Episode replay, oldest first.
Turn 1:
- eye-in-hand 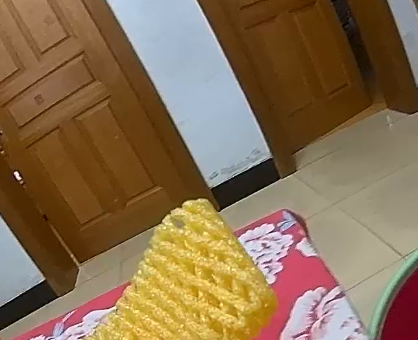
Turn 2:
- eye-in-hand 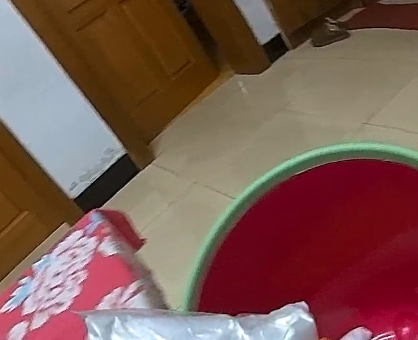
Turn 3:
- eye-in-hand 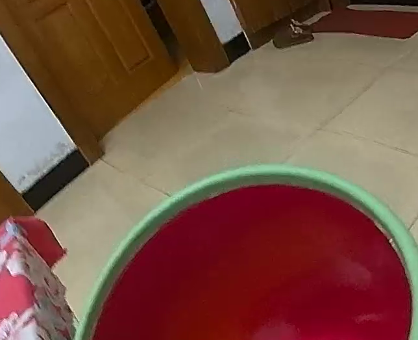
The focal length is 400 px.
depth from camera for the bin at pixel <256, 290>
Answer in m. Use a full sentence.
The camera sees the bin at pixel <256, 290> at a depth of 0.35m.
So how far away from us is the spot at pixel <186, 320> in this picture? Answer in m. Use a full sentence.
Along the camera's viewing axis, the spot at pixel <186, 320> is 0.34m out.
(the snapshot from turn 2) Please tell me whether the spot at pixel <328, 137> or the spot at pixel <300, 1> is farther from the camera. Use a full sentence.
Out of the spot at pixel <328, 137> and the spot at pixel <300, 1>, the one further from the camera is the spot at pixel <300, 1>.
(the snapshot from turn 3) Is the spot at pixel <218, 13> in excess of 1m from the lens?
Yes
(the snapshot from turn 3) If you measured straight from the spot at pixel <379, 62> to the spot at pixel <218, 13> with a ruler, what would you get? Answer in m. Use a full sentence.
The spot at pixel <218, 13> lies at a distance from the spot at pixel <379, 62> of about 0.97m.
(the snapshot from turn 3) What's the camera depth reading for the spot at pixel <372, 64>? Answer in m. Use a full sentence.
The distance from the camera to the spot at pixel <372, 64> is 1.62m.
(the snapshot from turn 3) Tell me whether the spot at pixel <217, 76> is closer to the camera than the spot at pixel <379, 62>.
No
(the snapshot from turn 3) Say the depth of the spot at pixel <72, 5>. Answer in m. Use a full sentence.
Along the camera's viewing axis, the spot at pixel <72, 5> is 1.99m out.
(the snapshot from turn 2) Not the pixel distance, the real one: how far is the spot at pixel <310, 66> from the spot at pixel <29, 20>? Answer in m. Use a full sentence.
Taking depth into account, the spot at pixel <310, 66> and the spot at pixel <29, 20> are 1.38m apart.
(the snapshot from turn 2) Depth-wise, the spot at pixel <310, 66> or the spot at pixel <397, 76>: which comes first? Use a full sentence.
Of the spot at pixel <310, 66> and the spot at pixel <397, 76>, the lower depth value goes to the spot at pixel <397, 76>.
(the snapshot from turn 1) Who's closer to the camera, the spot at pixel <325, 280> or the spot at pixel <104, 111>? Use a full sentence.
Out of the spot at pixel <325, 280> and the spot at pixel <104, 111>, closest to the camera is the spot at pixel <325, 280>.
